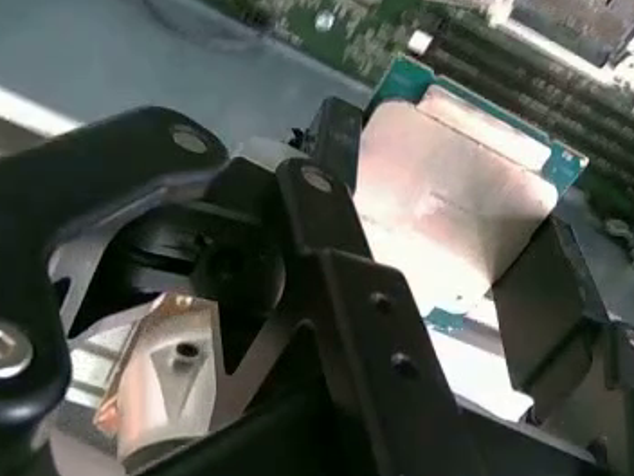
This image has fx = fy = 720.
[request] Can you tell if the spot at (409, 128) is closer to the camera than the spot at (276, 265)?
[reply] no
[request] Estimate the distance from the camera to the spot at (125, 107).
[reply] The spot at (125, 107) sits about 23.3 cm away.
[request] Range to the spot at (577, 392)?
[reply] I'd say 11.2 cm.
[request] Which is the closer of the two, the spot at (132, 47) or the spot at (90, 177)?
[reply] The spot at (90, 177) is closest.
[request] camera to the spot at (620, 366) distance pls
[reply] Depth: 10.5 cm.
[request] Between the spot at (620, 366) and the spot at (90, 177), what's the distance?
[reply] 8.0 cm
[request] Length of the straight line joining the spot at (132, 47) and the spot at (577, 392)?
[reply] About 21.4 cm.
